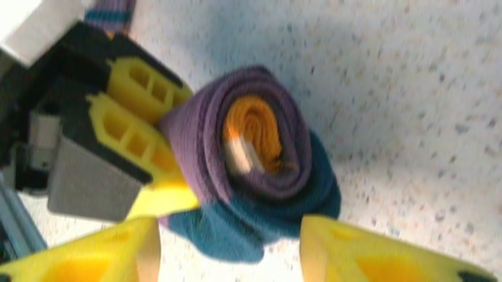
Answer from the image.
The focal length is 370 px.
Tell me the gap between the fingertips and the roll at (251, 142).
The straight-line distance between the gripper tips and the roll at (251, 142) is 4 cm.

